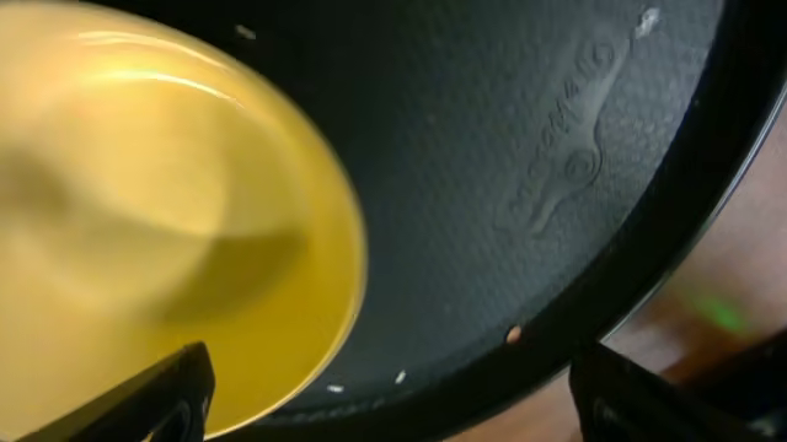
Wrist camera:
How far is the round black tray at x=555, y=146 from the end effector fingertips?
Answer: About 113 millimetres
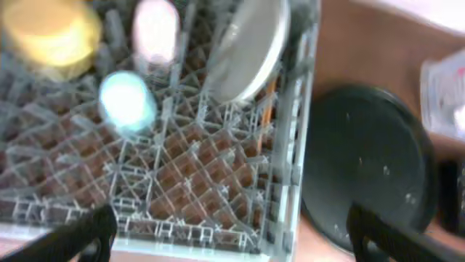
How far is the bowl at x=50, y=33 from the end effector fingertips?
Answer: About 360 millimetres
